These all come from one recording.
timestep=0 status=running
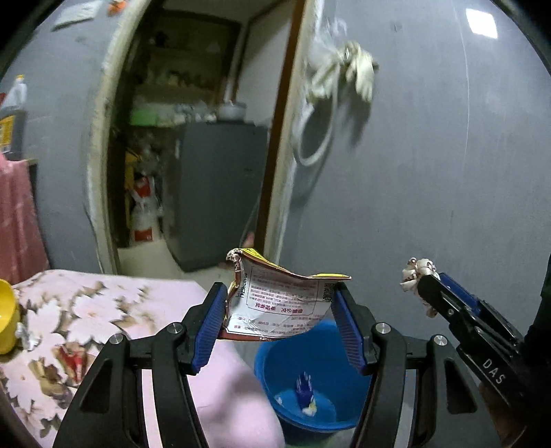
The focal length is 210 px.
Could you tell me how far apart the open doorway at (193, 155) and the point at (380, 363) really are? Looks like 106.2 centimetres.
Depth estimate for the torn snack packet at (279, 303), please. It's about 11.2 centimetres away.
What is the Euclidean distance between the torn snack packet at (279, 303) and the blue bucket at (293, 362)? Estimated: 45.8 centimetres.
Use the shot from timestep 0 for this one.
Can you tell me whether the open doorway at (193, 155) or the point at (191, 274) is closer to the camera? Closer: the open doorway at (193, 155)
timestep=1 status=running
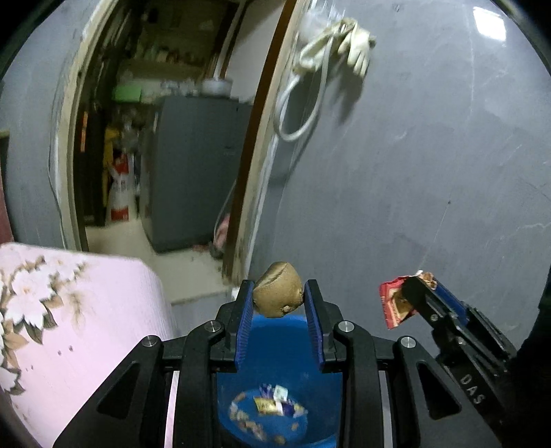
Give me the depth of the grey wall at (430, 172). The camera is 42.8 centimetres from the grey wall at (430, 172).
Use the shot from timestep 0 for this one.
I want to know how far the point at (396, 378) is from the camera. 4.7 centimetres.
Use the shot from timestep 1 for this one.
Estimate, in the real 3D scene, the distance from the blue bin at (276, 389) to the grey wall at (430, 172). Looks like 69.2 centimetres.
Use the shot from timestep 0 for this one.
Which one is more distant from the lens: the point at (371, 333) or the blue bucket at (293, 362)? The blue bucket at (293, 362) is deeper.
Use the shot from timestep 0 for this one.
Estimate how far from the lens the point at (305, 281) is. Roughly 11.0 centimetres.
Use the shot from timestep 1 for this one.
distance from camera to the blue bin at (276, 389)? 43.5 centimetres or so.
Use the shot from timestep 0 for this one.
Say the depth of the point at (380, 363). Depth: 5.7 centimetres.
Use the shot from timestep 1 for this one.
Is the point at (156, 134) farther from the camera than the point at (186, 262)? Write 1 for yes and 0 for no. 0
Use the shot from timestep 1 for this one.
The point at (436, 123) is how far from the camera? 38.4 centimetres or so.
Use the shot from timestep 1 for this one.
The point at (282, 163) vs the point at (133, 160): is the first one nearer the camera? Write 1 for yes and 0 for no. 1
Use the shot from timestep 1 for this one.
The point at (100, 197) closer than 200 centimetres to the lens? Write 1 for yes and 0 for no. 1
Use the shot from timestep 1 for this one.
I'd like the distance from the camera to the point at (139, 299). The point at (139, 299) sits about 21.9 centimetres away.
